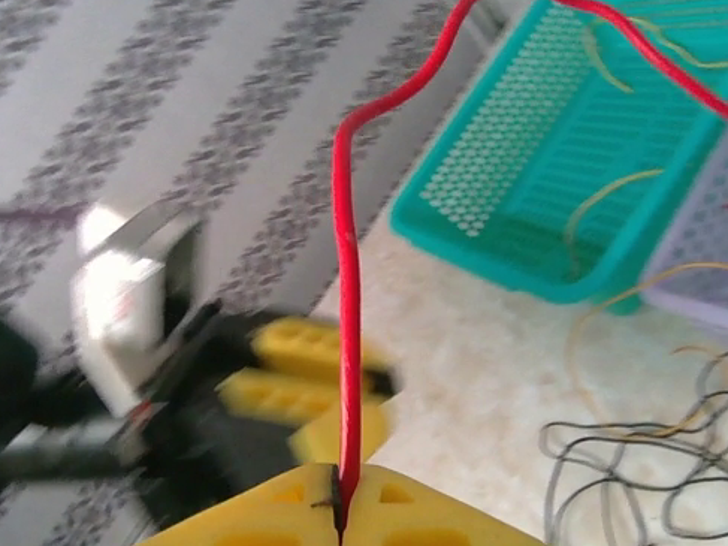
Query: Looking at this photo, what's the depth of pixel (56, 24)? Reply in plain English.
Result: Around 611 mm.
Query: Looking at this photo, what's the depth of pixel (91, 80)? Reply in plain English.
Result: Around 642 mm.
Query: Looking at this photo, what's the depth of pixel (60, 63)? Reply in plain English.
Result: Around 623 mm.
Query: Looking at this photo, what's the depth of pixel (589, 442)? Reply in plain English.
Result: Around 446 mm.
